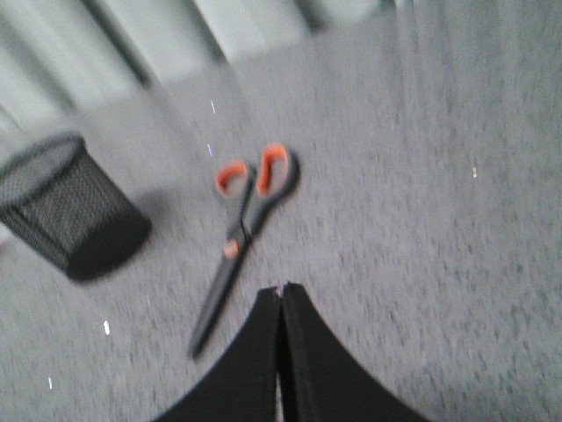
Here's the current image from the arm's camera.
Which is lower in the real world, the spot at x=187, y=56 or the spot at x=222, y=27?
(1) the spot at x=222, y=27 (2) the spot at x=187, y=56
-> 2
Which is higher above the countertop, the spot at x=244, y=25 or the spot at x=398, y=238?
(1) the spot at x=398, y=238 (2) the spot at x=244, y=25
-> 2
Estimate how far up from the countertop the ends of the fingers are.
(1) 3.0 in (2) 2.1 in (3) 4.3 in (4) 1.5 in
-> 3
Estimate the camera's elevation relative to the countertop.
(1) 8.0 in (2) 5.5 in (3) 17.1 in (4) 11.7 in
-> 1
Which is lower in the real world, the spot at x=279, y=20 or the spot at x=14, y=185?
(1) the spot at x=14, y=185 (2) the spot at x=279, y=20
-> 2
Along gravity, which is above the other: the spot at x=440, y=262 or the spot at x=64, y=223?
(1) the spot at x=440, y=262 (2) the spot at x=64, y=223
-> 2
